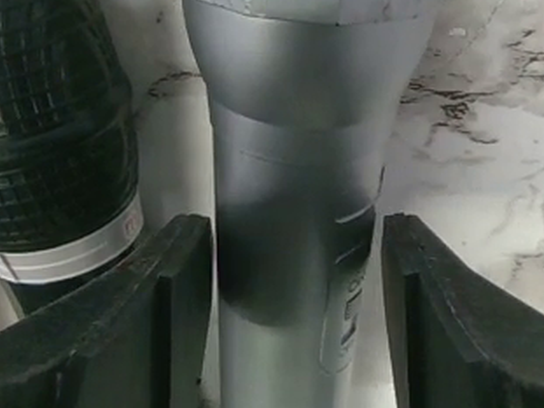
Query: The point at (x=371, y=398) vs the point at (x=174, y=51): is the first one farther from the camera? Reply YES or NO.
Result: YES
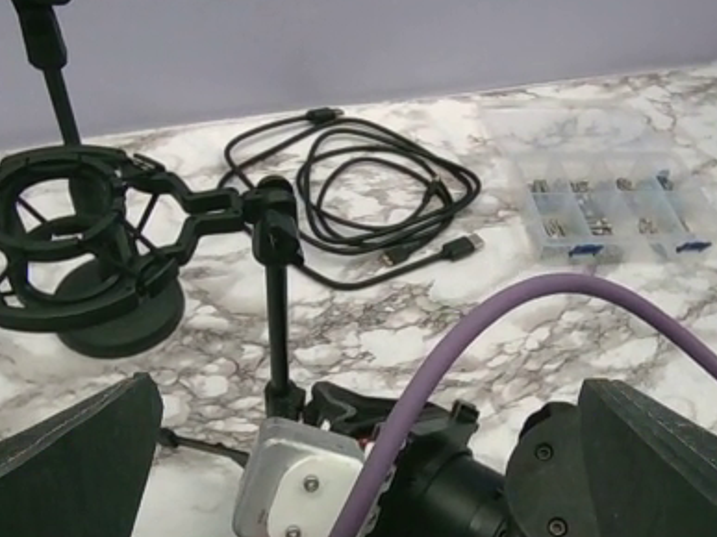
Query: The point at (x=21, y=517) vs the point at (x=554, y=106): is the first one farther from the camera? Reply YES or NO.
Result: NO
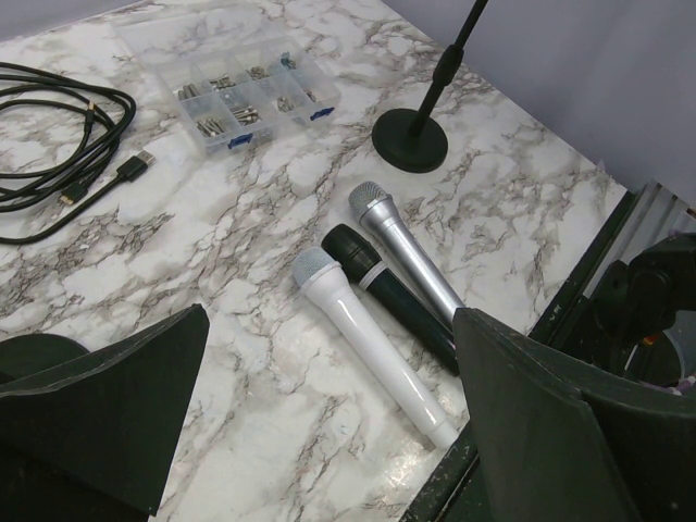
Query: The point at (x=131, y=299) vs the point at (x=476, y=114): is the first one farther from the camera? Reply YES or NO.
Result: NO
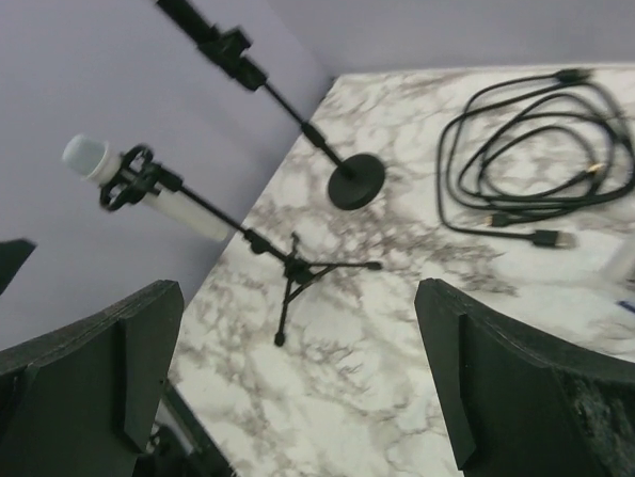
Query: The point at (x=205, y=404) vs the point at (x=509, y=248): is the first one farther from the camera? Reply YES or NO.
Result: YES
